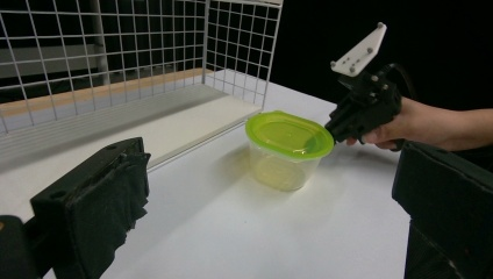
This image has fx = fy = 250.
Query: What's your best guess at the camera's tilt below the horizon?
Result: 30°
